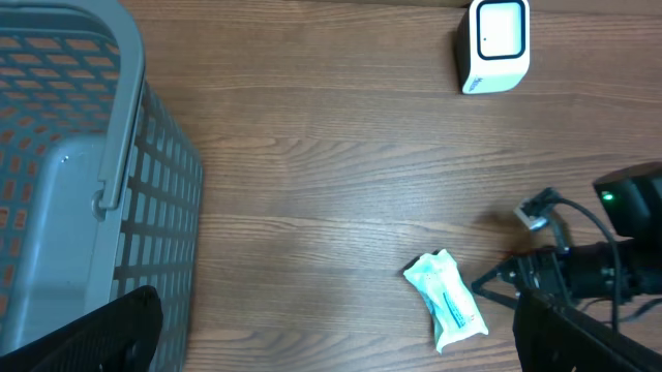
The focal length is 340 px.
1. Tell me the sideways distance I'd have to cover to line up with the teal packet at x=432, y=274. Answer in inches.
Estimate: 5.4 inches right.
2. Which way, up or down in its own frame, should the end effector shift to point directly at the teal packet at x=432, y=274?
It's down in the gripper's frame.
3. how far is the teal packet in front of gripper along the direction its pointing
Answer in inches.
About 11.5 inches.
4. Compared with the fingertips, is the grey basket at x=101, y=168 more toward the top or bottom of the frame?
The grey basket at x=101, y=168 is closer to the top edge than the fingertips.
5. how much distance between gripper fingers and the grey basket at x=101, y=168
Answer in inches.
Estimated at 8.0 inches.
